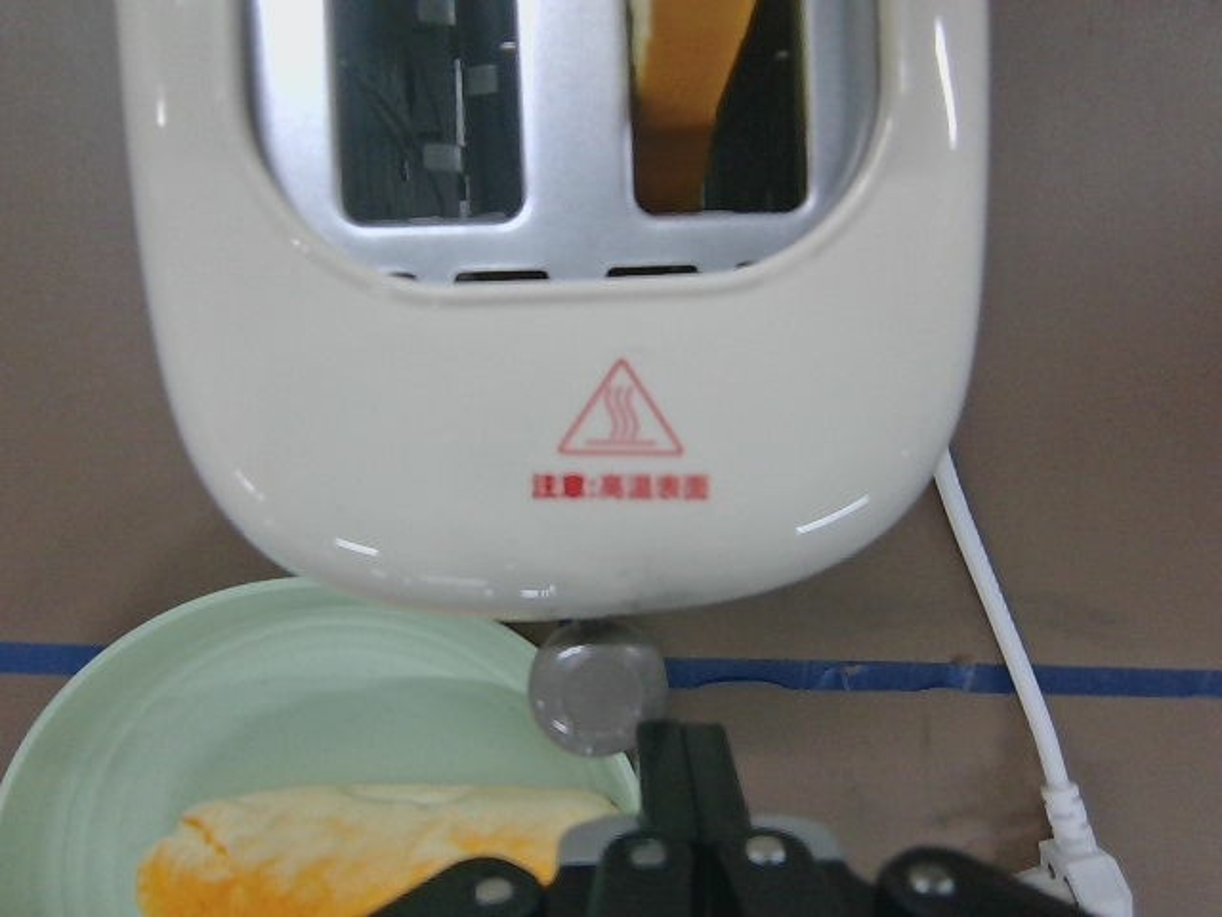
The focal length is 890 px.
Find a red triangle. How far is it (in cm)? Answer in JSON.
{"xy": [621, 421], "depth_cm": 12.7}
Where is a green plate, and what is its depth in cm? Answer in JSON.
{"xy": [281, 682], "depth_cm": 27.4}
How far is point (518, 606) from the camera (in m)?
0.13
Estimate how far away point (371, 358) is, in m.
0.12
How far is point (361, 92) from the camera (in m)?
0.14
